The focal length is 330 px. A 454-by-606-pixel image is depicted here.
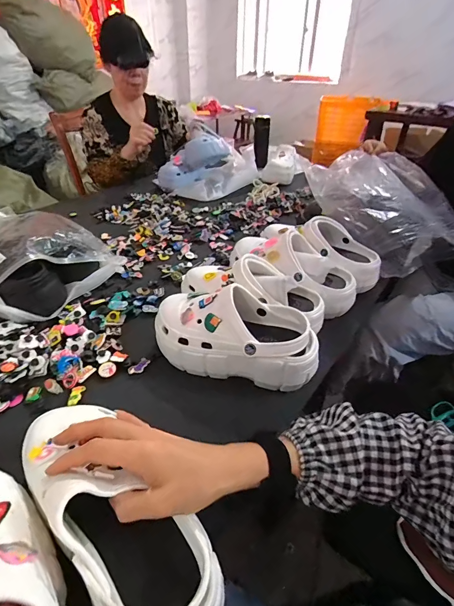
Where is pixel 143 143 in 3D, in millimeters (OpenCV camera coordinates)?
(-272, -520, 1086)

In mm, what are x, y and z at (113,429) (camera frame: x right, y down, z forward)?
(-106, 118, 312)

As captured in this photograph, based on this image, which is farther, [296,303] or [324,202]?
[324,202]

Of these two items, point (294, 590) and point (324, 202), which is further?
point (324, 202)

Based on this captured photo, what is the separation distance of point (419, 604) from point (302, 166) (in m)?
1.293

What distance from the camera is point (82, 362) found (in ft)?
1.660

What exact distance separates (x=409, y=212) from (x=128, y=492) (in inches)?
29.05

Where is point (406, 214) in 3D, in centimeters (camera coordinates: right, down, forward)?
(38.1, -18.9, 70.9)

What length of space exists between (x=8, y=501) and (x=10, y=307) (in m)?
0.350

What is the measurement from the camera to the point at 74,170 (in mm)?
1646

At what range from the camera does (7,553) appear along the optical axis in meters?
0.240

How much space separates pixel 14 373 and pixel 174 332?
0.771 feet

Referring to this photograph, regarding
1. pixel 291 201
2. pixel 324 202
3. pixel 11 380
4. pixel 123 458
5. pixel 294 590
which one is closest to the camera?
pixel 123 458

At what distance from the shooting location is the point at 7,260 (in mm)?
540

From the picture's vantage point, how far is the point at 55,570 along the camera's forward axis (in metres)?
0.269

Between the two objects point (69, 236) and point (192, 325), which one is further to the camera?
point (69, 236)

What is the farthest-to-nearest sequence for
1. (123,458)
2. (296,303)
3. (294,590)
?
1. (294,590)
2. (296,303)
3. (123,458)

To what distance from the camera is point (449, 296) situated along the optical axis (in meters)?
0.903

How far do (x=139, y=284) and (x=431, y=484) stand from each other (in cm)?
57.2

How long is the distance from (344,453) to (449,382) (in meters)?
0.796

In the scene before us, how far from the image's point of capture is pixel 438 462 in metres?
0.300

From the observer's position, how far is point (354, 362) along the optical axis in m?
0.923

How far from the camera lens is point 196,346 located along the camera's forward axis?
47.4cm
